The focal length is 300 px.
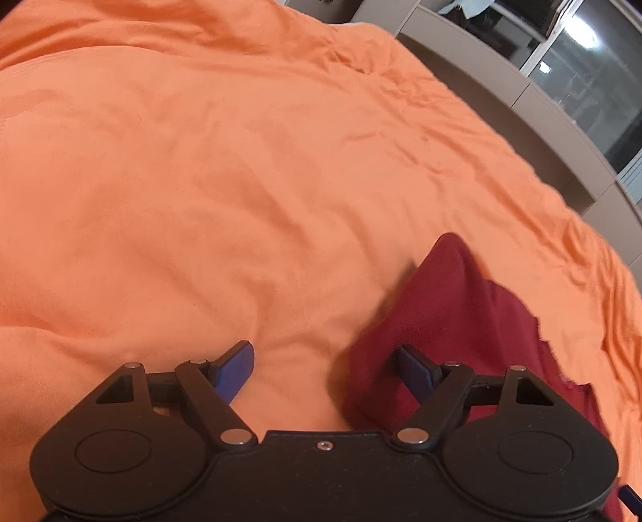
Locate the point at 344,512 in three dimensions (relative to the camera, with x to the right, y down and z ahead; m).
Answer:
(0.004, 0.041, 0.037)

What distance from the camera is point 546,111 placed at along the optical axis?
1.035 metres

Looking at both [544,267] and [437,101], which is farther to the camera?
[437,101]

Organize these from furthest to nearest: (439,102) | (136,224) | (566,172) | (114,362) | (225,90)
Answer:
(566,172) > (439,102) > (225,90) > (136,224) > (114,362)

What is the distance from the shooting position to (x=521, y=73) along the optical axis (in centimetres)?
102.0

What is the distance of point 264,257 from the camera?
0.175 meters

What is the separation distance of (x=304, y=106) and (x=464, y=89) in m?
1.482

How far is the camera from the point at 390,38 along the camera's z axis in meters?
0.786

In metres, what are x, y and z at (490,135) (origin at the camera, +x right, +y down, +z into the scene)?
(0.489, -0.372, 0.725)

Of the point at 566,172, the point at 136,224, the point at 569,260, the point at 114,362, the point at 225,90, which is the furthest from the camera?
the point at 566,172

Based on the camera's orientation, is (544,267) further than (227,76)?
Yes

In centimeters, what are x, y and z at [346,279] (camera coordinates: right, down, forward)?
(1.6, 1.2, 19.2)

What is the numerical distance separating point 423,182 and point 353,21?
59.09 inches

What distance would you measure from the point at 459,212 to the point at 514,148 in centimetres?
141.0

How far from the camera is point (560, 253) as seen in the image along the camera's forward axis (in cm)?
52.8

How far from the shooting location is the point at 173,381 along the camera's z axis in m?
0.086

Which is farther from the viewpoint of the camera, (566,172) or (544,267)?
(566,172)

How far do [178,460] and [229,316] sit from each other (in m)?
0.094

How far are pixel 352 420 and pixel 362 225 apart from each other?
5.64 inches

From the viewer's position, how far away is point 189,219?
0.158 m

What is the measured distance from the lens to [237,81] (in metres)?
0.287

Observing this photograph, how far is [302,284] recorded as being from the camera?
17.7cm

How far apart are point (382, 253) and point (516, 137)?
5.307 ft
